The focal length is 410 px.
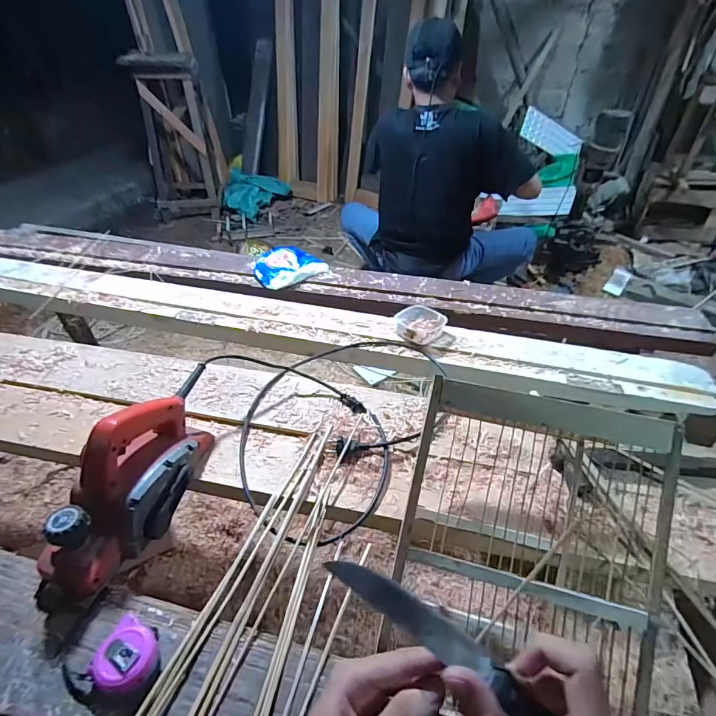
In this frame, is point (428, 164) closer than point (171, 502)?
No

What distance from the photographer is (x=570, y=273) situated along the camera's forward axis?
6.998 feet

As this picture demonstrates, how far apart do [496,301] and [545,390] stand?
28.7cm

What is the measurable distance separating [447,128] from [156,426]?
1284 millimetres

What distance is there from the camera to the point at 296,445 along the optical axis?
683 millimetres

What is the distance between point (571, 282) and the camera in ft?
7.054

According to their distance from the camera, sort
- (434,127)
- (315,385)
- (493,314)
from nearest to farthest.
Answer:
(315,385) < (493,314) < (434,127)

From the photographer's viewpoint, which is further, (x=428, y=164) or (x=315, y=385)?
(x=428, y=164)

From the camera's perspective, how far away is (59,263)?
1151mm

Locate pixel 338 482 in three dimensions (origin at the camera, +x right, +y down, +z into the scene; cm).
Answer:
(-3.0, 18.9, 62.5)

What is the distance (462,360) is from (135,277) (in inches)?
33.78

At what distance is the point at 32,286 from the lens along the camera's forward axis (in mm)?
1048

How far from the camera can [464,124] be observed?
1339 millimetres

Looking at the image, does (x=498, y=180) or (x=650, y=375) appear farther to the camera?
(x=498, y=180)

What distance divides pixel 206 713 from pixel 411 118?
1.521 m

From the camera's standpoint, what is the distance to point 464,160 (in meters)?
1.391

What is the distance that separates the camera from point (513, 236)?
1688 millimetres

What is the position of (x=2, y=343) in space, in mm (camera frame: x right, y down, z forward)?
(-734, -31, 854)

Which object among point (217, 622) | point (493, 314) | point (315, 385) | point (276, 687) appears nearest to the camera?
point (276, 687)

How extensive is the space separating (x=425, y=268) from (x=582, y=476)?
1163 mm

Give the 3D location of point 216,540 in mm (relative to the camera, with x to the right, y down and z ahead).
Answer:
(-320, 412, 934)

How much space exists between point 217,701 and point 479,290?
2.996 ft

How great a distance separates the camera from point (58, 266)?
1136 millimetres
